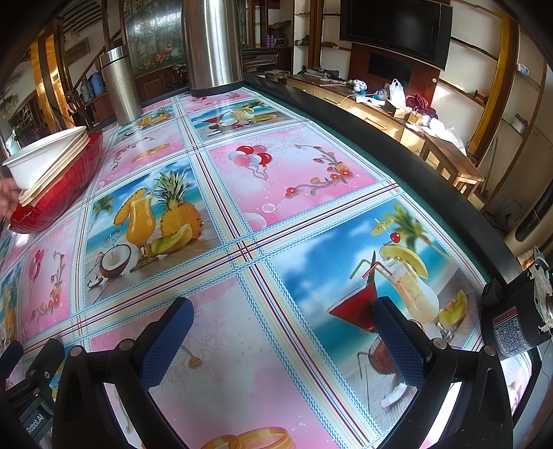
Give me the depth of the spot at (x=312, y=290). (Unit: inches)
4.7 in

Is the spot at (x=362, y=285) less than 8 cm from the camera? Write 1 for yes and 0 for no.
0

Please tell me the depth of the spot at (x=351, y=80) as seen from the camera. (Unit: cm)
193.9 cm

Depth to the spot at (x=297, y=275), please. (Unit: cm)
12.6 cm

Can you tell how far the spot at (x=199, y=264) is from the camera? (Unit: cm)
13.1 cm

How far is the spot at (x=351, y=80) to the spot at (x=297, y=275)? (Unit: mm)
2763 mm

